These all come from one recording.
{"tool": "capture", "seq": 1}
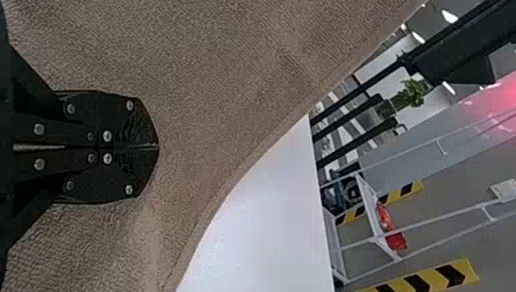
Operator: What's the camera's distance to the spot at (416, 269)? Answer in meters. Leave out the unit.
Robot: 1.74
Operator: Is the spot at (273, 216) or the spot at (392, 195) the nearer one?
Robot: spot at (273, 216)
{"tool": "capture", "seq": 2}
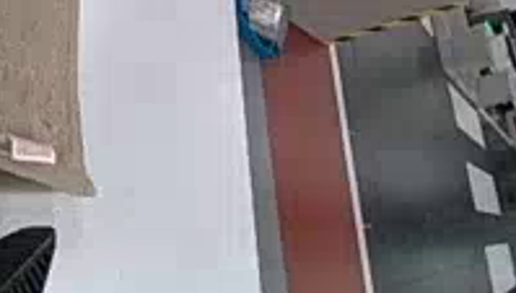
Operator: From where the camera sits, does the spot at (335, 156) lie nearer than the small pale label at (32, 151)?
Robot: no
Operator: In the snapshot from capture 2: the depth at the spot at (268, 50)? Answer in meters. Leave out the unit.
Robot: 2.33
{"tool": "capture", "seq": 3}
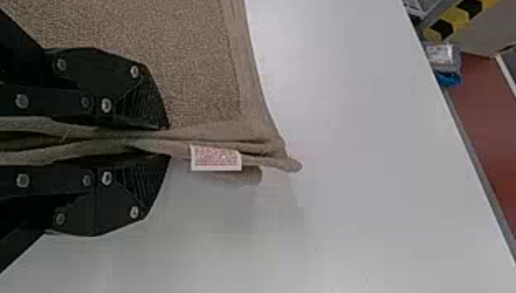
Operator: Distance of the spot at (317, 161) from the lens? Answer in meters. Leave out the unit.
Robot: 0.28
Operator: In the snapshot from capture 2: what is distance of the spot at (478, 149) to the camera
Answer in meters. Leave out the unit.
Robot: 7.67
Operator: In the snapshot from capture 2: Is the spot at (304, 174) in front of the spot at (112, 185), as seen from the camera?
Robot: no
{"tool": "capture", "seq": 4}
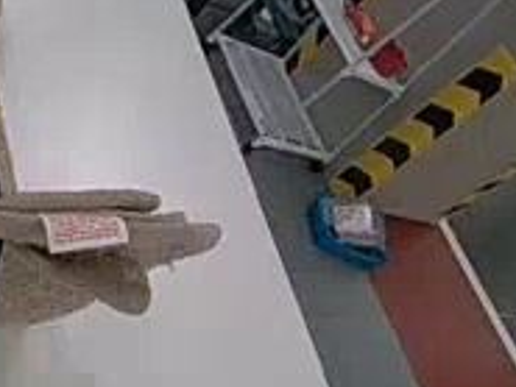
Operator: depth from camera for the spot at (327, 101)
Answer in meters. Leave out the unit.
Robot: 2.49
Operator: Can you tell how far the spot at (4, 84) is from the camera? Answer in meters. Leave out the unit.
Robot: 0.43
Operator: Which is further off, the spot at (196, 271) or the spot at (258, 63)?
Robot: spot at (258, 63)
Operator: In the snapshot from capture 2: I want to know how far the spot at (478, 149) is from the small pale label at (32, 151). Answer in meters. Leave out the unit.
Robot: 8.03
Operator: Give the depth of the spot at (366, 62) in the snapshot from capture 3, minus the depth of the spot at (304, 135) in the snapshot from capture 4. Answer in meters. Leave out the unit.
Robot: -2.08
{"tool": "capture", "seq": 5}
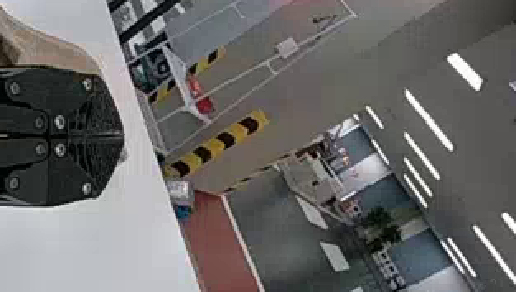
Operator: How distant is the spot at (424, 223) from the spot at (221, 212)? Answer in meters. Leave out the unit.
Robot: 13.01
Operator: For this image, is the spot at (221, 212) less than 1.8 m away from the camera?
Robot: no
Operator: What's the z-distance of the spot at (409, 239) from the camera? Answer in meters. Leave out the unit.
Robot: 14.11
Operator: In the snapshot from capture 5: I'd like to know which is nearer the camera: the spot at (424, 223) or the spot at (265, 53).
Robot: spot at (265, 53)
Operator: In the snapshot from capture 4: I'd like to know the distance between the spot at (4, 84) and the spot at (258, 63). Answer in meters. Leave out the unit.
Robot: 2.16
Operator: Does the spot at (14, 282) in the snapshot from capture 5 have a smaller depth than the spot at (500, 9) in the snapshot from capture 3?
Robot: yes
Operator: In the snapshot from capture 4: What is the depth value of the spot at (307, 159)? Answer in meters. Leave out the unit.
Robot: 2.50
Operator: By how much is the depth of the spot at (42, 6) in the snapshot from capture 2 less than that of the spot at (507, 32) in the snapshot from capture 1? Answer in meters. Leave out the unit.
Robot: 1.31
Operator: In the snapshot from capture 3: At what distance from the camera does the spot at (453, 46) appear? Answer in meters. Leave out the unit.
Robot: 1.90
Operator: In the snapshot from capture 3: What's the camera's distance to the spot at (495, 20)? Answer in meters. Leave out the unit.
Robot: 2.01
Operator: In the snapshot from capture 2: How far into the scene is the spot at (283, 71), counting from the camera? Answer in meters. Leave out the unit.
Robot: 2.59
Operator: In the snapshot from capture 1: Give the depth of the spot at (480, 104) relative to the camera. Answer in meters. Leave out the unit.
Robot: 2.17
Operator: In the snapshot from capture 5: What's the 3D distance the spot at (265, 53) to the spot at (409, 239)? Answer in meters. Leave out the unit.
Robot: 13.66
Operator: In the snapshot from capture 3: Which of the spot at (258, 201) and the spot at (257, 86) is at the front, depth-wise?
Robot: spot at (258, 201)
